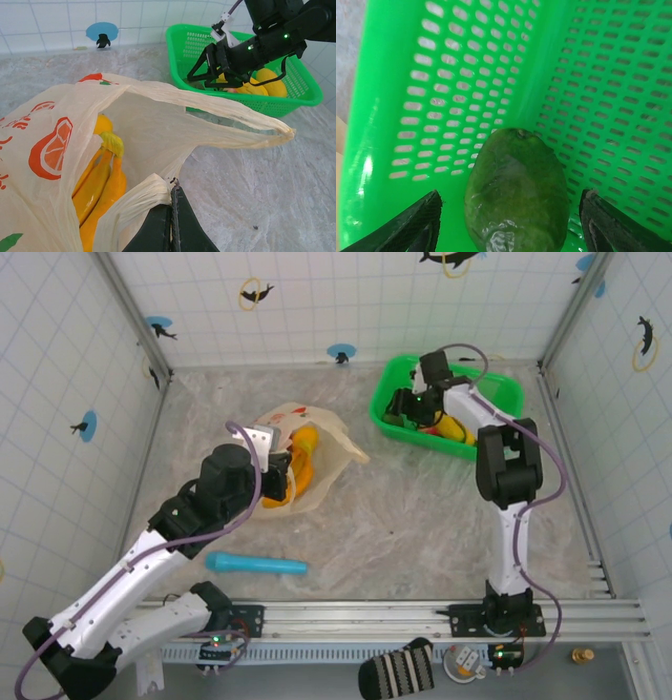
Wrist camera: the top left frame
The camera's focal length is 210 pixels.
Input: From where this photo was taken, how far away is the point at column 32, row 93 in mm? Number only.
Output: 442
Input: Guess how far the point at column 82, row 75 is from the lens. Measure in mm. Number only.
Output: 503
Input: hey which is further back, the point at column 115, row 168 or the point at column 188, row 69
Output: point at column 188, row 69
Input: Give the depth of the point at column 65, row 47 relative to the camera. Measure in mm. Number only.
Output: 567
